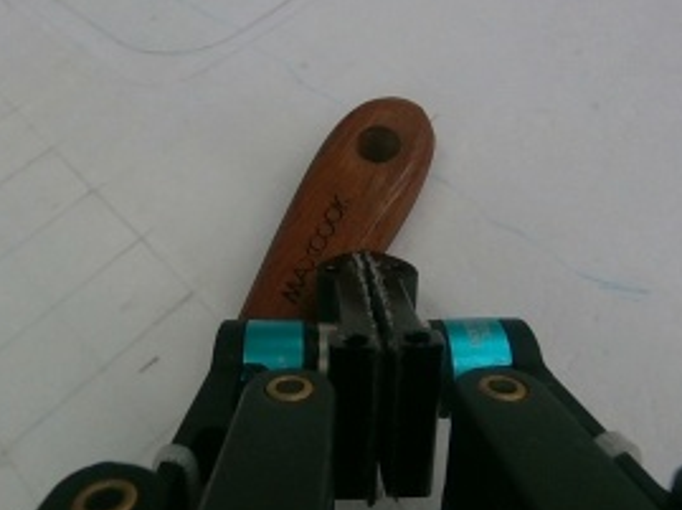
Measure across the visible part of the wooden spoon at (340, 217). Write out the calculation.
Physical size ≈ 1.9 cm
Edge pixels: (294, 195), (390, 242)
Size in the image = sqrt((390 - 294)^2 + (242 - 195)^2) = 107 px
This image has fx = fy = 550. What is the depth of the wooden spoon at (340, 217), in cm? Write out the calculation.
Distance = focal length * physical size / size in the image = 550 * 1.9 / 107 = 9.8 cm
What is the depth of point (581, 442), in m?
0.058
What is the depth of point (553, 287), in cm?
10.9
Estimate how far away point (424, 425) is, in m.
0.075
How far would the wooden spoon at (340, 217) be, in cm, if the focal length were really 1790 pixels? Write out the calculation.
Distance = focal length * physical size / size in the image = 1790 * 1.9 / 107 = 31.8 cm
